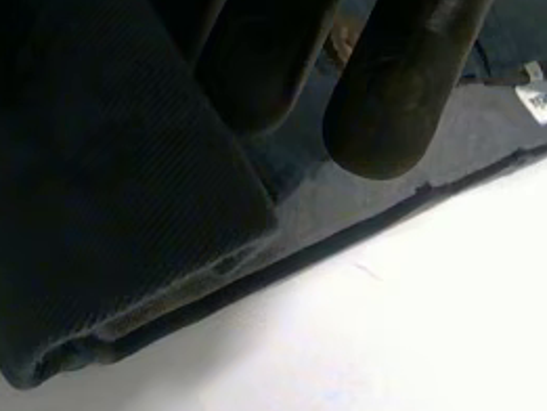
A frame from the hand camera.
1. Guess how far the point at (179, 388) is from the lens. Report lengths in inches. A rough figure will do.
Somewhere near 6 inches.
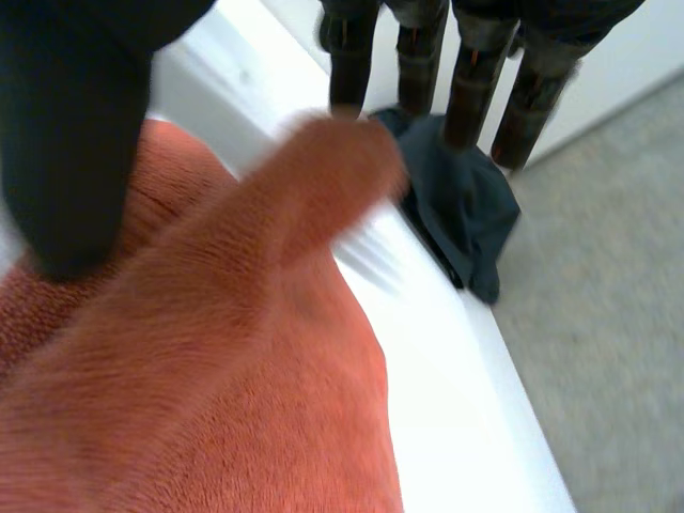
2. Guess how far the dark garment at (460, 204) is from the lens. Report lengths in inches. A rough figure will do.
Somewhere near 23 inches.
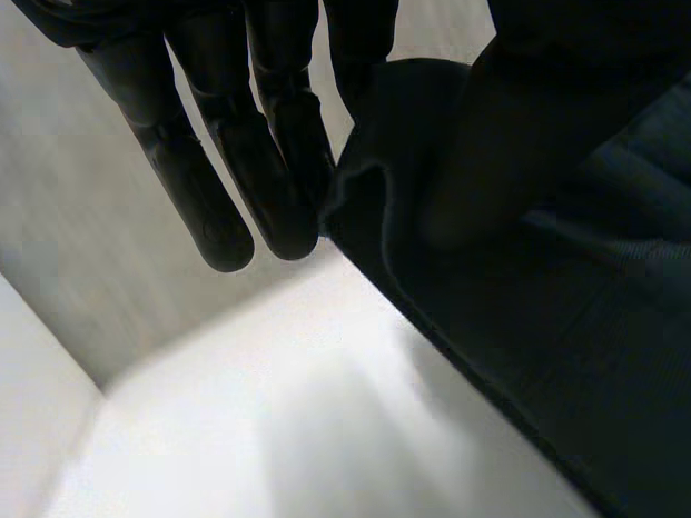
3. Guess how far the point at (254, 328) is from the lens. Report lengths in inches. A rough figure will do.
Somewhere near 20 inches.
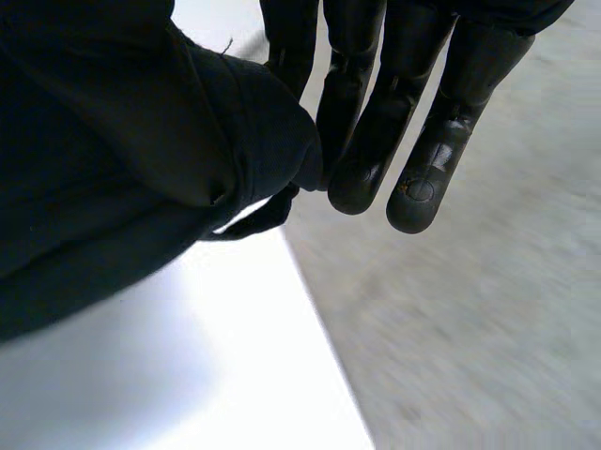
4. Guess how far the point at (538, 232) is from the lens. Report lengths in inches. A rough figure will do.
Somewhere near 19 inches.
